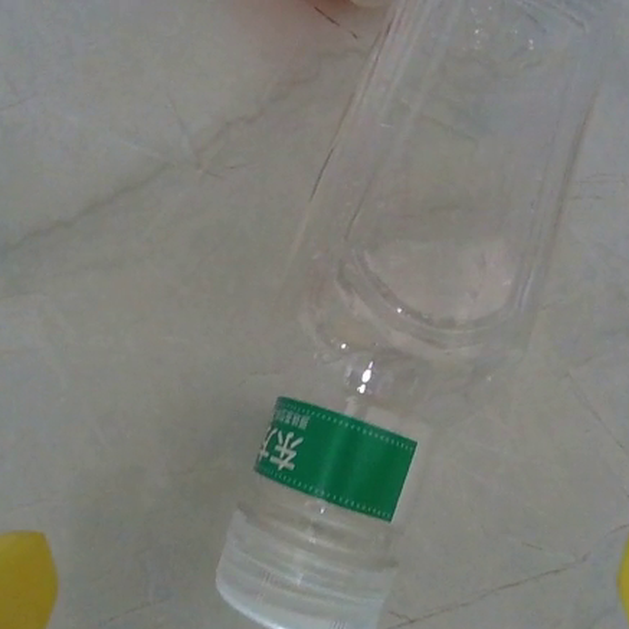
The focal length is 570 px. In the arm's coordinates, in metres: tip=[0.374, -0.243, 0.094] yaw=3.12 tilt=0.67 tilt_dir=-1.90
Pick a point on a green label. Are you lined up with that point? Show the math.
Green label: pixel (350, 464)
Going straight down, the gripper lands at: (303, 536)
Gap right in the picture ≈ 0.010 m
Gap up in the picture ≈ 0.015 m
Picture right, in the arm's axes = (cos(yaw), sin(yaw)) = (cos(3.12), sin(3.12)) = (-1.000, 0.022)
Picture up, in the arm's axes = (-sin(yaw), cos(yaw)) = (-0.022, -1.000)
Move = gap right · picture right + gap up · picture up = 0.010 · (-1.000, 0.022) + 0.015 · (-0.022, -1.000) = (-0.010, -0.015) m
Target = tip + move = (0.374, -0.243) + (-0.010, -0.015) = (0.364, -0.258) m
Distance to move = √((-0.010)² + (-0.015)²) = 0.018 m
Lined up (within 0.02 m)? 0.018 < 0.02, so yes
